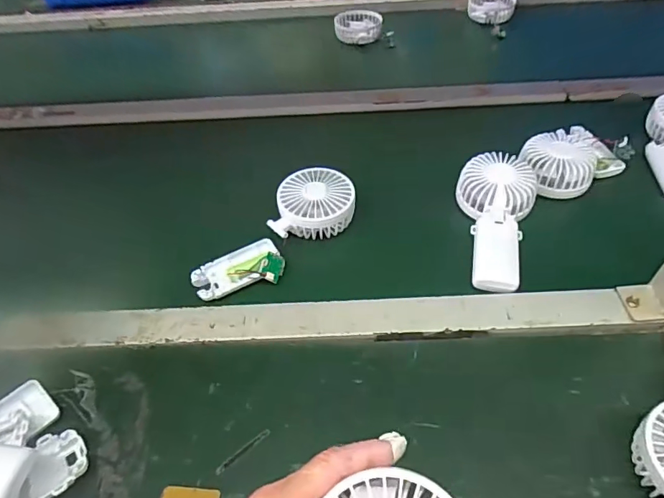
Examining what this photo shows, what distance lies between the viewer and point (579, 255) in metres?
0.61

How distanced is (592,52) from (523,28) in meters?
0.14

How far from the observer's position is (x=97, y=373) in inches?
17.25

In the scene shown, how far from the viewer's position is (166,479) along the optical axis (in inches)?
14.74

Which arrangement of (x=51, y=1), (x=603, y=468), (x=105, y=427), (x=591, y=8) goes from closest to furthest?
(x=603, y=468)
(x=105, y=427)
(x=591, y=8)
(x=51, y=1)

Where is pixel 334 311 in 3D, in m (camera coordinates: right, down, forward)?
(0.003, 0.062, 0.470)

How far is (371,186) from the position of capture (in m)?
0.73

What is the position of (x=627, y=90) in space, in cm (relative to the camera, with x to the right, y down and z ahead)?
(43.9, -23.6, 70.3)

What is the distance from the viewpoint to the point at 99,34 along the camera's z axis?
1034 mm

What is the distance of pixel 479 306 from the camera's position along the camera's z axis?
1.524 ft

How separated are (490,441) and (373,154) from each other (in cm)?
46.5

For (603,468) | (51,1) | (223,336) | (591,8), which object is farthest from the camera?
(51,1)

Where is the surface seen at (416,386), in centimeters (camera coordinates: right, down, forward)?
(7.5, 12.1, 41.7)

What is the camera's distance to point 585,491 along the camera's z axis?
0.36 metres

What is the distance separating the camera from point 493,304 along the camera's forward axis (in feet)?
1.52

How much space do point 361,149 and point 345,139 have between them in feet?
0.10

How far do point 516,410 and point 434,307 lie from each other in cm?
11.8

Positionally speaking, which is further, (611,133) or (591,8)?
(591,8)

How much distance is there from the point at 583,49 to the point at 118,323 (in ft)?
3.08

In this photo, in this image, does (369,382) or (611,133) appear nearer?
(369,382)

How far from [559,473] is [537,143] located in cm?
37.9

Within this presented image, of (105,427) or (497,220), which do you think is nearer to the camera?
(105,427)

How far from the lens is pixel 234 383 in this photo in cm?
42.4
